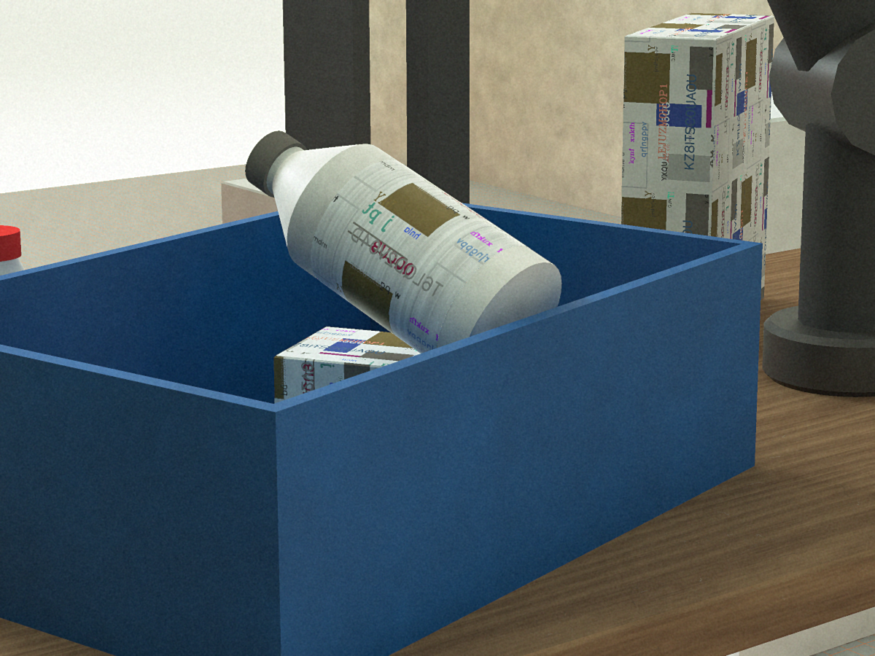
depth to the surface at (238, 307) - 112.9 cm
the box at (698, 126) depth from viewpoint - 129.4 cm
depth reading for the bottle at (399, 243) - 93.6 cm
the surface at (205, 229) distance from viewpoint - 110.5 cm
